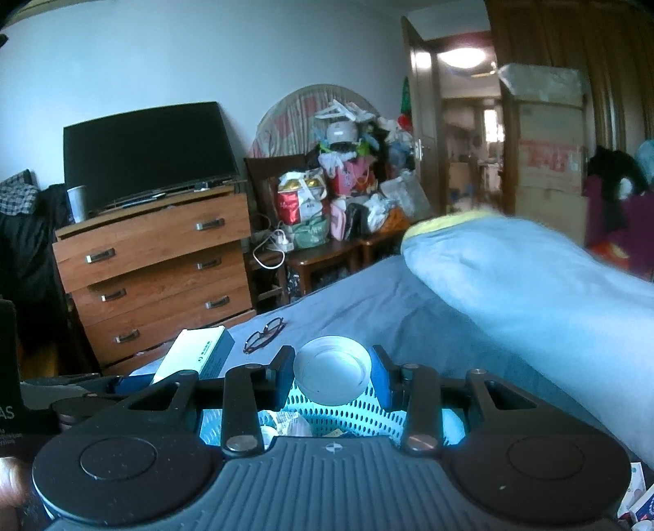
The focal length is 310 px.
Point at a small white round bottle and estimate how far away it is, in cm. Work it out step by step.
Pixel: (332, 378)
Edge pixels: (332, 335), (332, 406)
Apparent size = 406 - 335 = 71 px
True size ≈ 3.3 cm
Distance from the camera = focal length × true size / apparent size = 310 × 3.3 / 71 = 14.4 cm
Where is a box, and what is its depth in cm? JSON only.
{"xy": [200, 353], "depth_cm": 23.2}
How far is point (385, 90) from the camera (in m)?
2.19
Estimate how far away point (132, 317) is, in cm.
105.1
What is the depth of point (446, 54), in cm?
215.6
